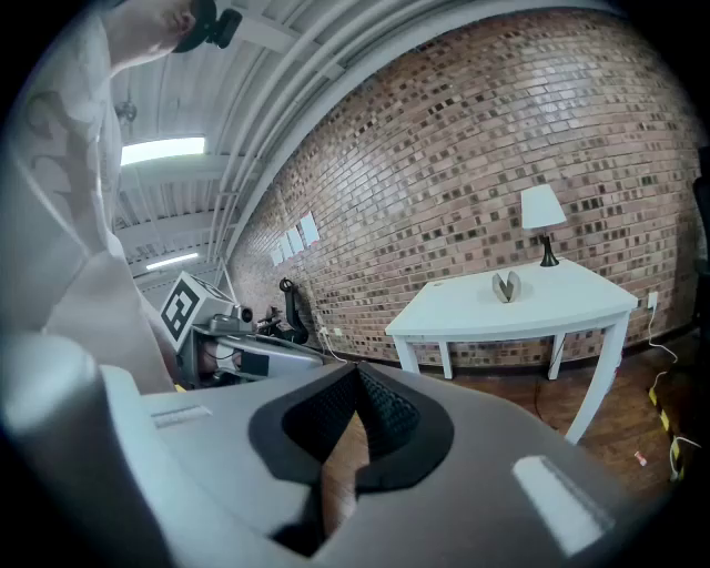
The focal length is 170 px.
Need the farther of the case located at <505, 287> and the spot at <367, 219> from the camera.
Probably the spot at <367, 219>.
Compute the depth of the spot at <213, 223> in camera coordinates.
Looks like 244 centimeters.
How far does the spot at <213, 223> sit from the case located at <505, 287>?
approx 388 centimeters
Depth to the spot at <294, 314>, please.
Somewhere near 193 centimeters.
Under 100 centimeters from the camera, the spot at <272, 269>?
no
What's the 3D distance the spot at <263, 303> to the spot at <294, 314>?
Looks like 160 centimeters.
